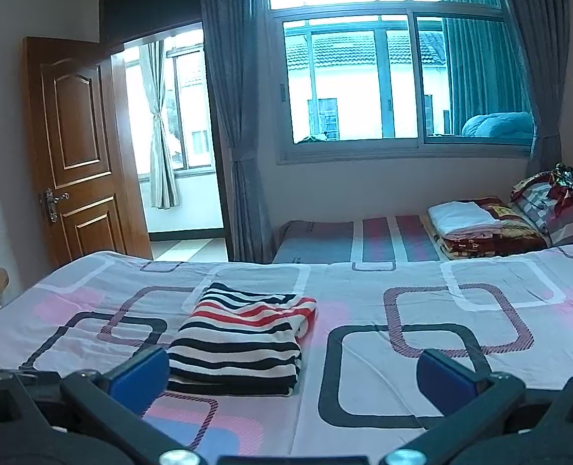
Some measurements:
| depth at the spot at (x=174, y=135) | 404 cm |
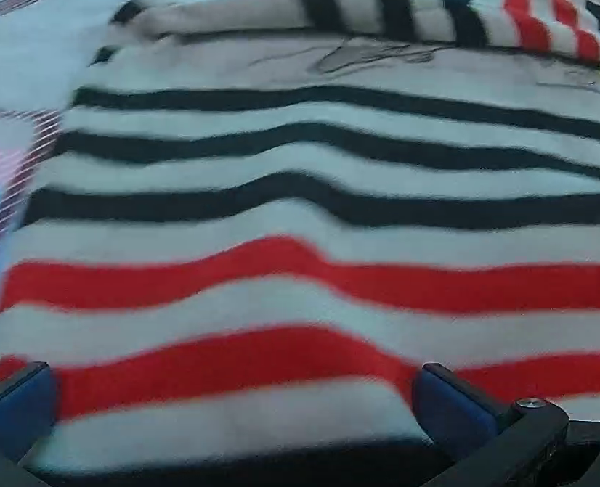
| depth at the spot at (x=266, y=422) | 13 cm |
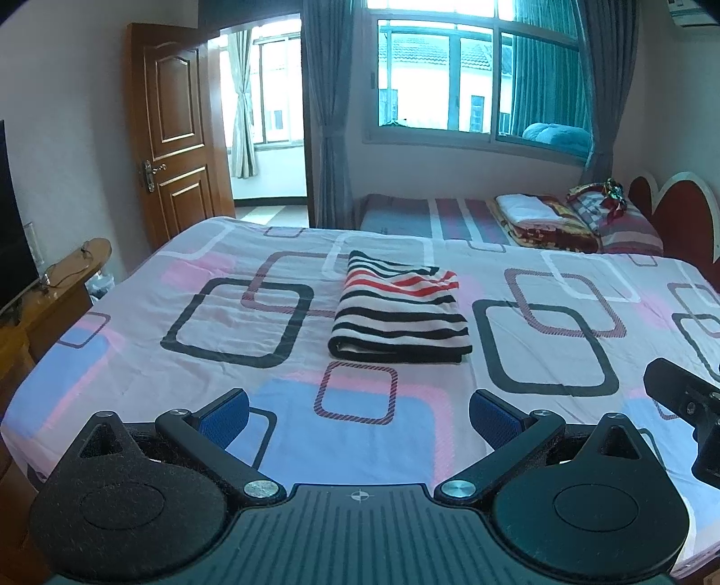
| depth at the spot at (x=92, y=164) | 122 cm |
